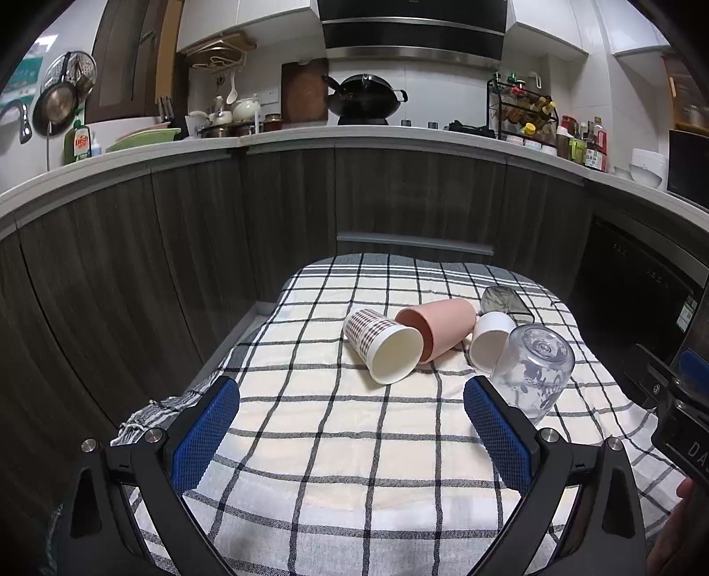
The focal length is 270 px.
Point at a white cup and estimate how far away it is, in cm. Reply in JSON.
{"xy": [490, 339], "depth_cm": 30.7}
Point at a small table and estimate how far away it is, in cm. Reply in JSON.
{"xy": [310, 465], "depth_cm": 21.9}
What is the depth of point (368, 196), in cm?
90.3
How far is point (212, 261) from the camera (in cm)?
86.1
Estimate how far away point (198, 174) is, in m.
0.70
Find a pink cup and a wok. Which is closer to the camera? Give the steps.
Pink cup: pixel (437, 328), depth ≈ 31.1 cm
Wok: pixel (366, 100), depth ≈ 86.5 cm
Comparison: 31.1 < 86.5
Closer to the camera: pink cup
